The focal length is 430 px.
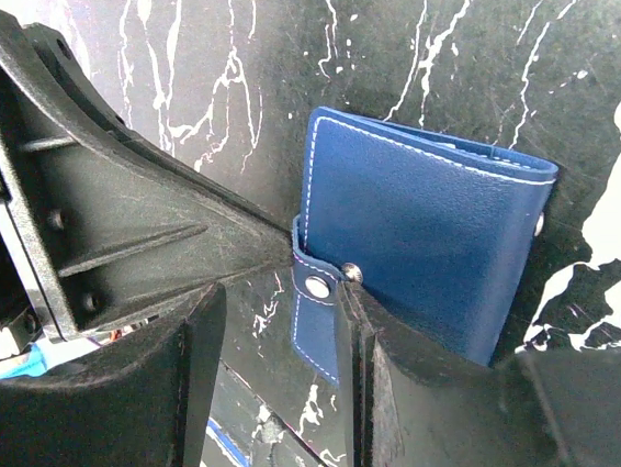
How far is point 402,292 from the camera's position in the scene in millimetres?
135

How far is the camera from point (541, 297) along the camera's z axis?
0.13 meters

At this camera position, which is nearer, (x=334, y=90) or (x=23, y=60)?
(x=23, y=60)

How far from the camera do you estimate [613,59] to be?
10.0cm

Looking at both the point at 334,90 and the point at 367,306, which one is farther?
the point at 334,90

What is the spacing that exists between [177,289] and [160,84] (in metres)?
0.12

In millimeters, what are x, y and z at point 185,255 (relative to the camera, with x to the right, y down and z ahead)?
(-44, 8, 152)

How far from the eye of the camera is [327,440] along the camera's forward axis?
0.22m

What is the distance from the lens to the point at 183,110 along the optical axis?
0.22 m

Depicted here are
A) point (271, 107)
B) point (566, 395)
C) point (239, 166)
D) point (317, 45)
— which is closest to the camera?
point (566, 395)

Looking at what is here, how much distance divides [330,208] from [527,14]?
0.07 meters

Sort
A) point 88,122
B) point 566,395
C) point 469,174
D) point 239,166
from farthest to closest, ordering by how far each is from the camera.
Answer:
point 239,166
point 88,122
point 469,174
point 566,395

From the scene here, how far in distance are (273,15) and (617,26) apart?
11.0cm

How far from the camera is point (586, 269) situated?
116 millimetres

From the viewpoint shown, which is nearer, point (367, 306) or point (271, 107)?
point (367, 306)

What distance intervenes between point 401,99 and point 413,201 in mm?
37

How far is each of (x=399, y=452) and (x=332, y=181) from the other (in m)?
0.09

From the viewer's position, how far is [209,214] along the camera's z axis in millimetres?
149

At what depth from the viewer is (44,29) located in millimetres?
148

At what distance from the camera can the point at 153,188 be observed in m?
0.14

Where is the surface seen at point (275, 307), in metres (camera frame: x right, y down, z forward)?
(-0.017, 0.036, 0.213)

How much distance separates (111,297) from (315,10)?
4.81 inches

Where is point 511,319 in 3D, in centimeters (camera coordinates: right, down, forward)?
(6.2, 2.7, 13.4)
